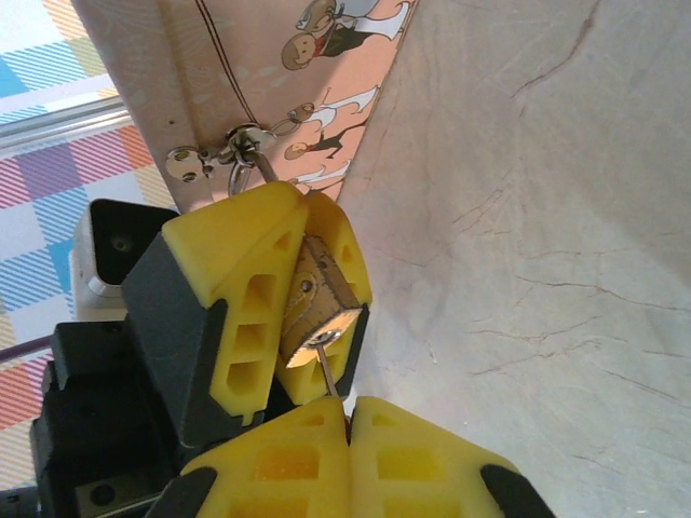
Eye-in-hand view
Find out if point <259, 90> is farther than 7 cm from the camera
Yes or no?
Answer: Yes
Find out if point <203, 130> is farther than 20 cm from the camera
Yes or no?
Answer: No
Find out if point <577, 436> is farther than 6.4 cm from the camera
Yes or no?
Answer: Yes
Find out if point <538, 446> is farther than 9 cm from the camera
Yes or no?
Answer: Yes
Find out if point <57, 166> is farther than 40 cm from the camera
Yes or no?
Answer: Yes
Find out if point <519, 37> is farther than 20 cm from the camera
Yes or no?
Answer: No
